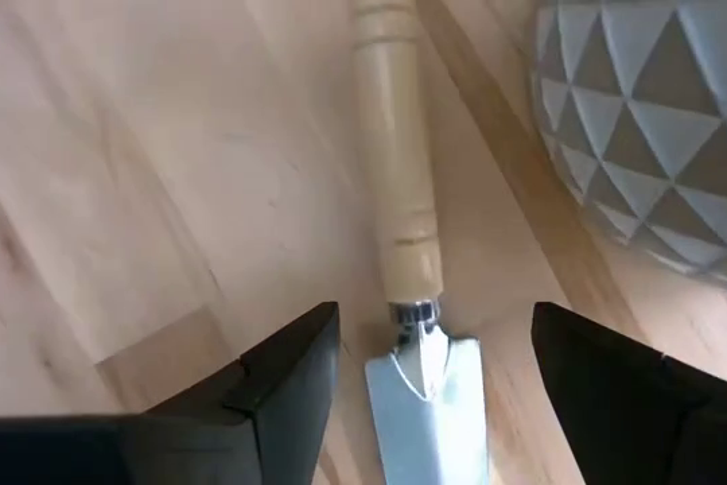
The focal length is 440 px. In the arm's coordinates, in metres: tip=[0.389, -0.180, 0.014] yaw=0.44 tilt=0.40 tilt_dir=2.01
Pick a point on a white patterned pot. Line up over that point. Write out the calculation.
White patterned pot: at (692, 121)
Going straight down, the gripper lands at: (441, 313)
Offset right in the picture ≈ 0.034 m
Offset up in the picture ≈ 0.036 m
Picture right, in the arm's axes = (cos(yaw), sin(yaw)) = (cos(0.44), sin(0.44)) = (0.905, 0.426)
Picture up, in the arm's axes = (-sin(yaw), cos(yaw)) = (-0.426, 0.905)
Move = offset right · picture right + offset up · picture up = 0.034 · (0.905, 0.426) + 0.036 · (-0.426, 0.905) = (0.015, 0.047) m
New position = tip + move = (0.389, -0.180) + (0.015, 0.047) = (0.404, -0.133) m
Length of the move = √(0.015² + 0.047²) = 0.049 m
Lined up before the move (within 0.02 m)? 0.049 ≥ 0.02, so no
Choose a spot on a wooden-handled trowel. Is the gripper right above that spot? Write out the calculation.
Wooden-handled trowel: at (399, 163)
Going straight down, the gripper lands at: (441, 313)
Offset right in the picture ≈ -0.012 m
Offset up in the picture ≈ 0.040 m
Picture right, in the arm's axes = (cos(yaw), sin(yaw)) = (cos(0.44), sin(0.44)) = (0.905, 0.426)
Picture up, in the arm's axes = (-sin(yaw), cos(yaw)) = (-0.426, 0.905)
Move = offset right · picture right + offset up · picture up = -0.012 · (0.905, 0.426) + 0.040 · (-0.426, 0.905) = (-0.028, 0.031) m
New position = tip + move = (0.389, -0.180) + (-0.028, 0.031) = (0.361, -0.149) m
Length of the move = √((-0.028)² + 0.031²) = 0.042 m
Lined up (within 0.02 m)? 0.042 ≥ 0.02, so no
